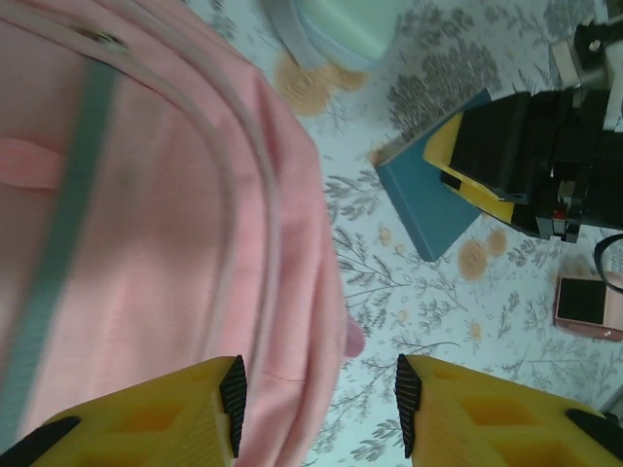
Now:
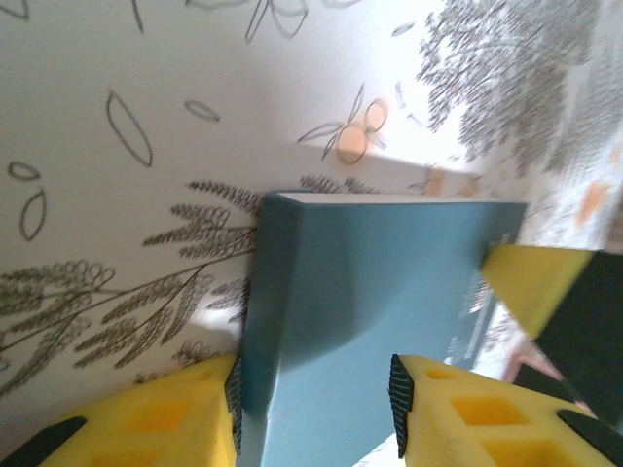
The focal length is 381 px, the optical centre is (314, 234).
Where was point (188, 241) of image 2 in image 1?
[331, 193]
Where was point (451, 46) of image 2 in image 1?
[404, 114]
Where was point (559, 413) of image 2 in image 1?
on the gripper
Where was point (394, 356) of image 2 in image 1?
on the gripper
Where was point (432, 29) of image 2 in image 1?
[393, 112]
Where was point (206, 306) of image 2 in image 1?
[340, 214]
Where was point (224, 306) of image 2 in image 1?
[345, 214]
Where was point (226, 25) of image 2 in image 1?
[328, 135]
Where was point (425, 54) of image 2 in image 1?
[393, 121]
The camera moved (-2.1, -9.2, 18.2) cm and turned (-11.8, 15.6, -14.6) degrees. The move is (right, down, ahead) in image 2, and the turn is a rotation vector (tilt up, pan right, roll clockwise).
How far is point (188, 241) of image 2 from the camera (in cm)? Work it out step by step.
Match in image 1: (331, 193)
Lens distortion: small
Corrected for the turn = (331, 193) rotated by (11.8, -15.6, 14.6) degrees = (246, 102)
Disparity in y = 102 - 241 = -139 px
Pixels from centre = 102 - 234 = -132 px
Depth = (focal length * move down - pixels from centre * move ahead) / disparity = (381 * (-9.2) - (-132) * 18.2) / (-139) = (-3505.2 - (-2402.4)) / (-139) = -1102.8 / (-139) = 7.9 cm
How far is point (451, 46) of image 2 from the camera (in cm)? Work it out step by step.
Match in image 1: (404, 114)
Lens distortion: small
Corrected for the turn = (404, 114) rotated by (11.8, -15.6, 14.6) degrees = (341, 43)
Disparity in x = 341 - 451 = -110 px
Pixels from centre = 341 - 314 = 27 px
Depth = (focal length * move right - pixels from centre * move ahead) / disparity = (381 * (-2.1) - 27 * 18.2) / (-110) = (-800.1 - 491.4) / (-110) = -1291.5 / (-110) = 11.7 cm
